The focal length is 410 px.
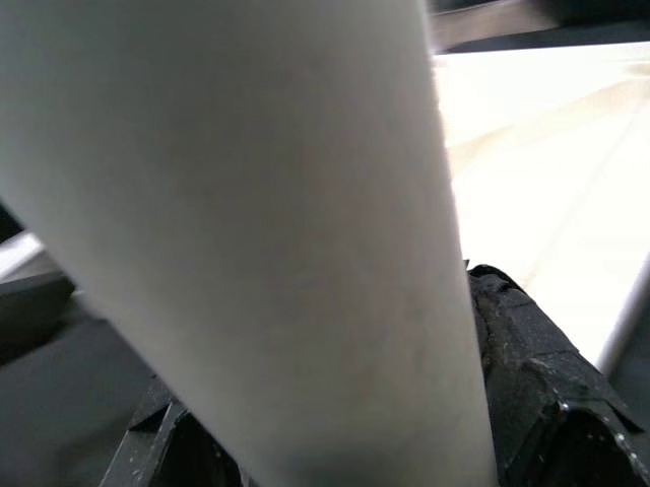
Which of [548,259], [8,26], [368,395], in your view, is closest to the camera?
[8,26]

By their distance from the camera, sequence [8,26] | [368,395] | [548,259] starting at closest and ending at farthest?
[8,26] < [368,395] < [548,259]

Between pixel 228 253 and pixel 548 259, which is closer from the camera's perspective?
pixel 228 253

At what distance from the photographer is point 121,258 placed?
0.147 ft

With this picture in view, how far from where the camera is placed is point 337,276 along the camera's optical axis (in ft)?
0.15

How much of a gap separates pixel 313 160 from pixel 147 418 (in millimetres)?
49

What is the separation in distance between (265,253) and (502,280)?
0.05m

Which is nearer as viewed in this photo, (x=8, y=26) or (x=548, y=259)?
(x=8, y=26)

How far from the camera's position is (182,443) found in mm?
61

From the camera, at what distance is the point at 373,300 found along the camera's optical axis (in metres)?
0.05

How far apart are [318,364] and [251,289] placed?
0.046 ft

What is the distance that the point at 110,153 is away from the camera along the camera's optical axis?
0.130 ft

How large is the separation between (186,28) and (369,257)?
0.097 ft

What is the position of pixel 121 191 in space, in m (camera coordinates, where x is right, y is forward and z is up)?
(-0.021, 0.041, 0.005)

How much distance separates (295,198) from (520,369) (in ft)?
0.15

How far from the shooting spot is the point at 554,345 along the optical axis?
0.06 m

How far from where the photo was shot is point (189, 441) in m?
0.06

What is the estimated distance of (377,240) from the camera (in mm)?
48

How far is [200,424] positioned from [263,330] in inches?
0.99

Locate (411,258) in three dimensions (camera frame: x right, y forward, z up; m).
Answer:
(0.011, 0.051, -0.003)

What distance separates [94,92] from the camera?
3.7 centimetres

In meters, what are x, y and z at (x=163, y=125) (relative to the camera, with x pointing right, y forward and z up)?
(-0.016, 0.039, 0.011)

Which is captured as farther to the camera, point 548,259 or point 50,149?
point 548,259
